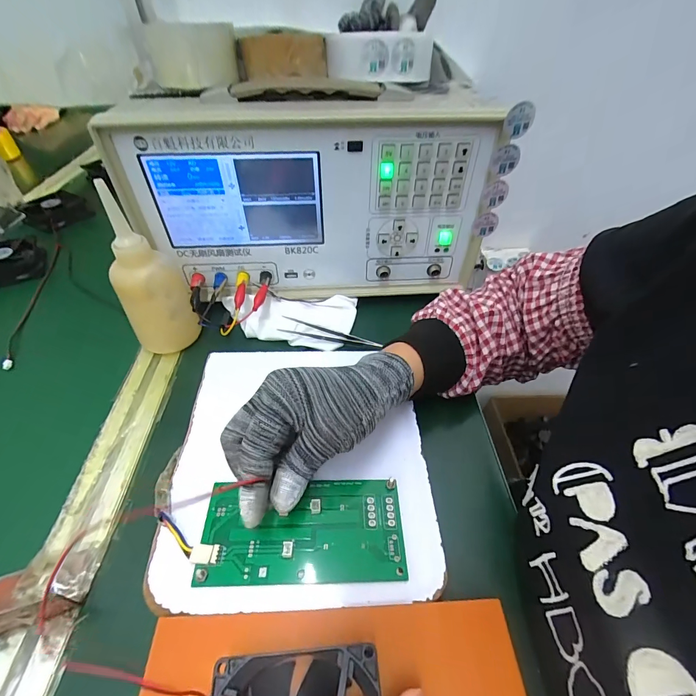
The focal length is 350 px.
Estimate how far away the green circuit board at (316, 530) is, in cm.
24.2
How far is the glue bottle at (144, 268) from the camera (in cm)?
33.7
